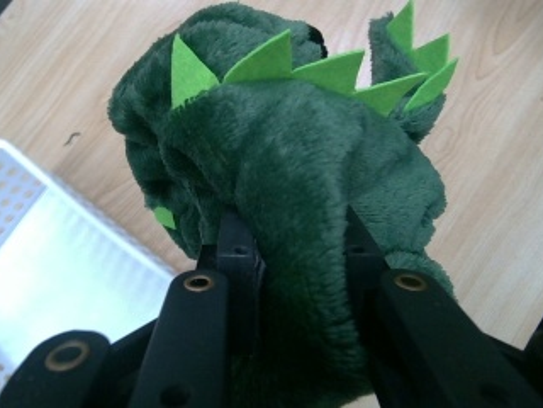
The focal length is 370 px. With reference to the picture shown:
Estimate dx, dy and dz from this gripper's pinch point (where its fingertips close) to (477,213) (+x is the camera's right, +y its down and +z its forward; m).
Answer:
(0.165, 0.001, 0.198)

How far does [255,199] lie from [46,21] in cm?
43.0

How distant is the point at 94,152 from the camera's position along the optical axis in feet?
1.126

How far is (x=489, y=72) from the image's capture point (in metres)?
0.333

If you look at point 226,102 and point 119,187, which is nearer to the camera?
point 226,102

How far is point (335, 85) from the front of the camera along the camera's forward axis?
9.4 centimetres

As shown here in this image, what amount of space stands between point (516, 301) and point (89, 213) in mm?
333

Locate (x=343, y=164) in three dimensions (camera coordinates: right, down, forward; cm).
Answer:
(1.4, -0.8, 7.5)

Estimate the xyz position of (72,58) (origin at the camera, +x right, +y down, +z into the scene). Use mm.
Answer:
(-207, -151, 364)

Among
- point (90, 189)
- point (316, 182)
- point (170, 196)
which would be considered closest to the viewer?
point (316, 182)

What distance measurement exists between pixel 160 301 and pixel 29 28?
12.90 inches

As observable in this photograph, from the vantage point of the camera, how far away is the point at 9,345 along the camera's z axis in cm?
30.9

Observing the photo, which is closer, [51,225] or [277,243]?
[277,243]

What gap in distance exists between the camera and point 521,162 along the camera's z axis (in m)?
0.317

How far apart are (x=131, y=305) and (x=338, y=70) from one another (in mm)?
285

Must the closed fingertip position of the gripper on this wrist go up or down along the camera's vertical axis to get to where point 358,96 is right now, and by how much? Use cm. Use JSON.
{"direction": "up", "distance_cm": 3.5}

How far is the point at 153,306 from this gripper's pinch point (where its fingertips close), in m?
0.236

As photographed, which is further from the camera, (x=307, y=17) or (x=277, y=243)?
(x=307, y=17)

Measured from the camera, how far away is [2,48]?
0.373m

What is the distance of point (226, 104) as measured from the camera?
0.079 m

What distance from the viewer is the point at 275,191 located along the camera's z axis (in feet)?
0.244

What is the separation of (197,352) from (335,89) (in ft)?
0.232

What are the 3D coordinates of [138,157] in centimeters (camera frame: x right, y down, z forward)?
(-5.2, -1.8, 13.9)

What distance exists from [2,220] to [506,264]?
1.406 feet

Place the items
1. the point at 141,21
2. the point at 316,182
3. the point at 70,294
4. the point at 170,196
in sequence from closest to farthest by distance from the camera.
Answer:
the point at 316,182
the point at 170,196
the point at 70,294
the point at 141,21

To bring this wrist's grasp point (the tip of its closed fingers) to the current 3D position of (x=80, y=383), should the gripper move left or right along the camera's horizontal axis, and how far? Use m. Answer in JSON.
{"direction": "left", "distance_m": 0.030}

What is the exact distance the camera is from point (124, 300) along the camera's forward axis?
1.022 ft
